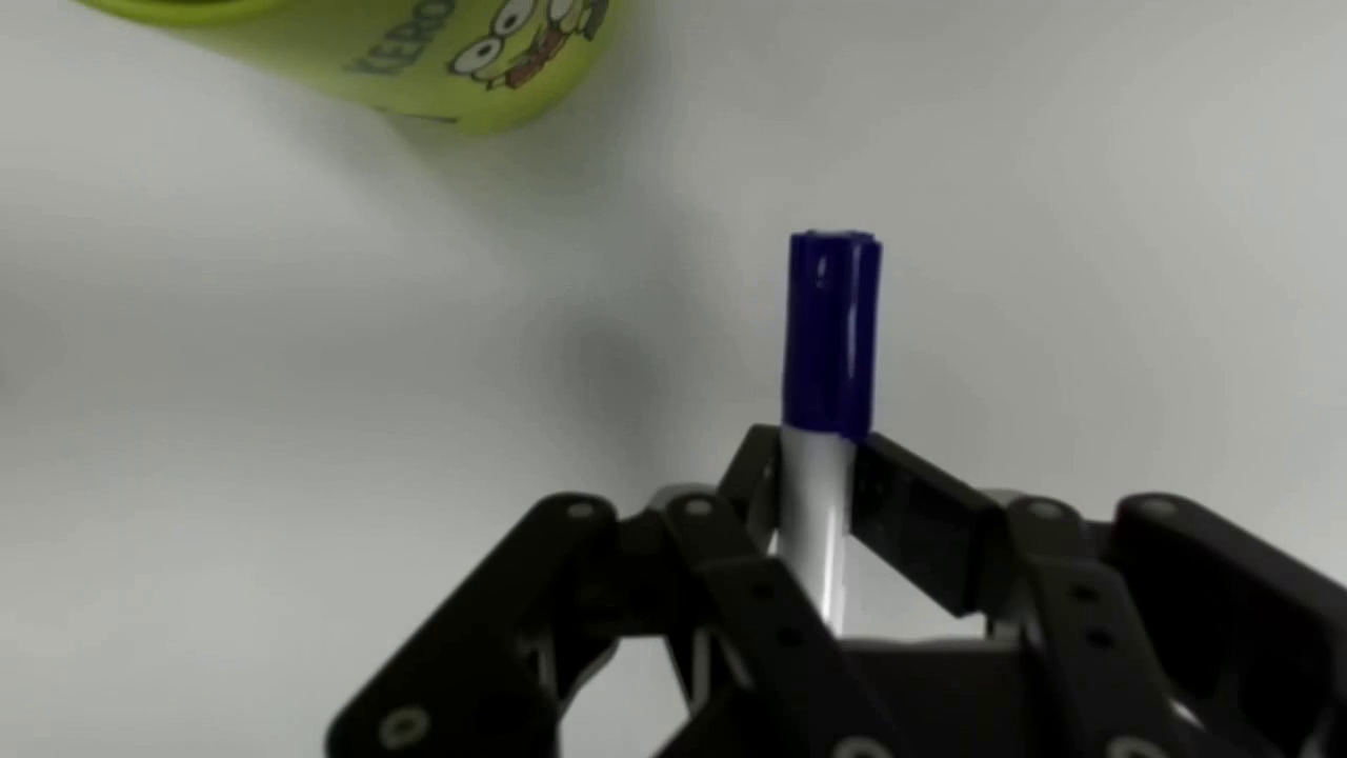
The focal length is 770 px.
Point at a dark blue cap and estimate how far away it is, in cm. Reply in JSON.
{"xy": [835, 256], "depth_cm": 14.8}
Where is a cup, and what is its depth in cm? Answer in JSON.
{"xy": [469, 64], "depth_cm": 14.6}
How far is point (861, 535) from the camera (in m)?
0.156
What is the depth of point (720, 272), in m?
0.196
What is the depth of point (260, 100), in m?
0.204
